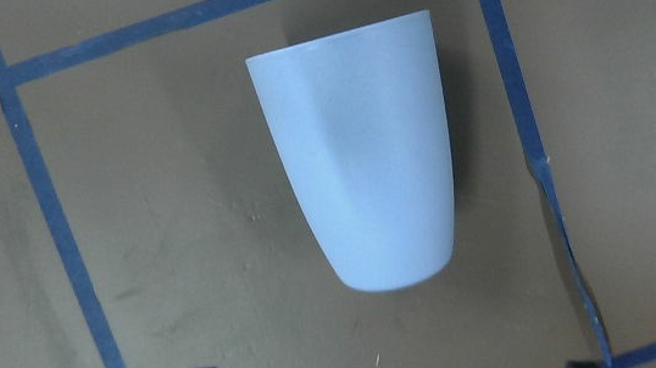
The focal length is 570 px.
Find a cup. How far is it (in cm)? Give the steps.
Position in the image: (350, 99)
Edge pixels: (336, 35), (405, 285)
Span in the image = sqrt((405 - 336)^2 + (285 - 35)^2) = 259 px
Physical span: about 10.6 cm
Depth = focal length * physical span / span in the image = 570 * 10.6 / 259 = 23.3 cm
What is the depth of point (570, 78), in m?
0.279
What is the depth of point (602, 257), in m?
0.292
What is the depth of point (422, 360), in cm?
29.6
